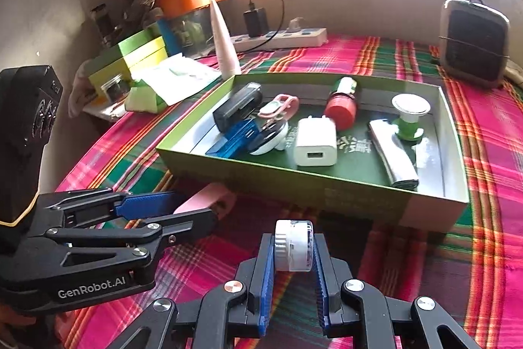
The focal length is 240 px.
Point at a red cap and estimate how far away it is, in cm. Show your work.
Location: (341, 107)
Edges: (325, 109), (355, 115)
Size in the image = √((355 − 325)² + (115 − 109)²) = 31 px
Actual size ≈ 2.7 cm
Depth = focal length × actual size / size in the image = 240 × 2.7 / 31 = 20.9 cm
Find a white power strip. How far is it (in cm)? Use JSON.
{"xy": [303, 38], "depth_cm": 40.7}
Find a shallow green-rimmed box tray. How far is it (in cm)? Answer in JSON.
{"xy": [436, 209], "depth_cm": 11.7}
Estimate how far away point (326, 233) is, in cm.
14.8
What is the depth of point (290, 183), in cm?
14.8
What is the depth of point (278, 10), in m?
0.54
